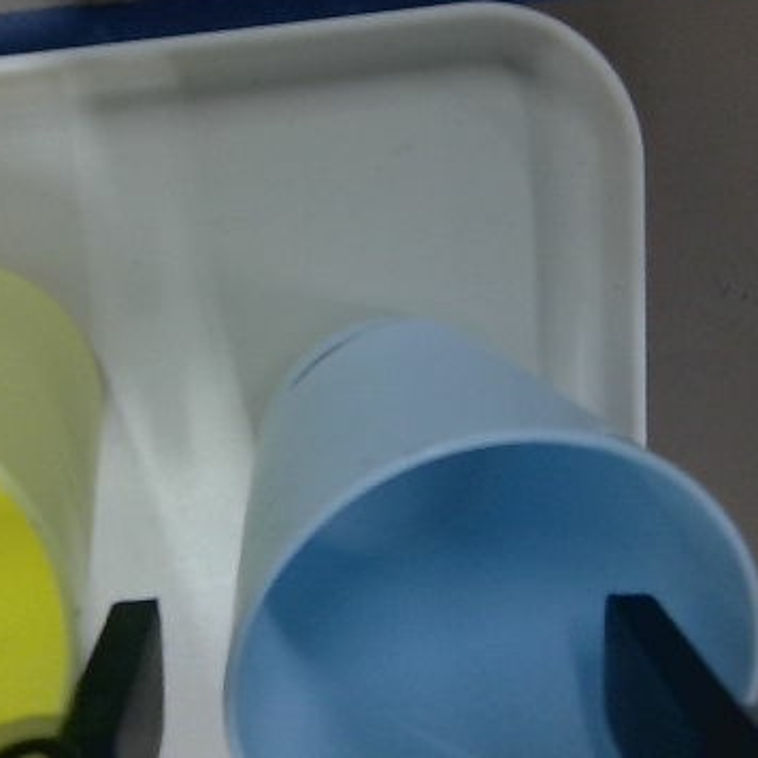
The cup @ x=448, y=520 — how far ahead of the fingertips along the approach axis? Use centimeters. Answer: 5.5 cm
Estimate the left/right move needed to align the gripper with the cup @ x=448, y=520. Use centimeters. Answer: right by 1.9 cm
